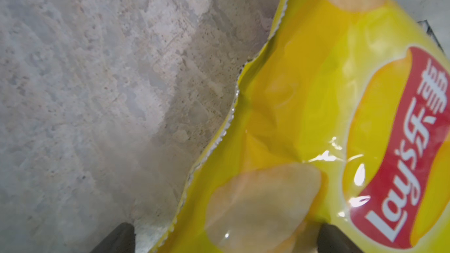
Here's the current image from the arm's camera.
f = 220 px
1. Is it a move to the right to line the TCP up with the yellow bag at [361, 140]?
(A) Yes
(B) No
A
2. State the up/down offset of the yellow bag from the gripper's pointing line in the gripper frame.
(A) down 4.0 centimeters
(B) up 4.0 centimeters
B
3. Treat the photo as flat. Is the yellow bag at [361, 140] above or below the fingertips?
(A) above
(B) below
A
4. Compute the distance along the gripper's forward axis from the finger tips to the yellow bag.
0.8 centimeters.
